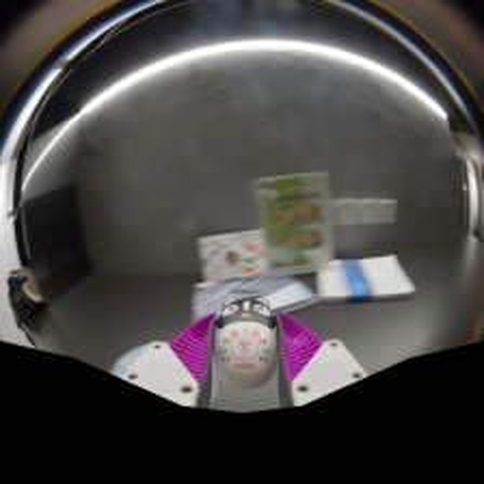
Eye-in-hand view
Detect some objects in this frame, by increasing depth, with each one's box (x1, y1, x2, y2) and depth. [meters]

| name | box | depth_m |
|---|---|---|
| striped folded cloth | [192, 274, 320, 320] | 0.499 |
| white wall socket | [328, 199, 398, 225] | 0.593 |
| white patterned card | [197, 229, 268, 281] | 0.634 |

